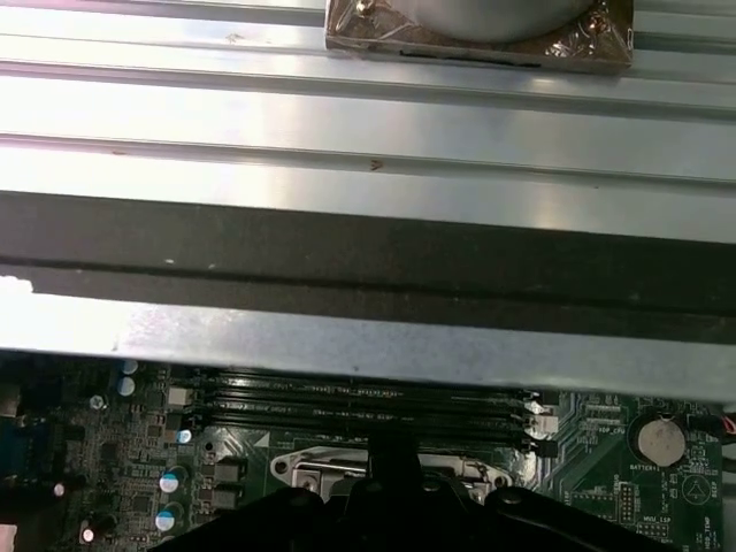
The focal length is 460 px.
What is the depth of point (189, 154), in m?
0.24
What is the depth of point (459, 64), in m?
0.24
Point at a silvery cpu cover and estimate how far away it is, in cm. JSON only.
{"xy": [576, 35], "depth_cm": 23.4}
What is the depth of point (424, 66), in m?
0.24
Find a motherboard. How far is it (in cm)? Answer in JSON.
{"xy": [152, 449], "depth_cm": 19.5}
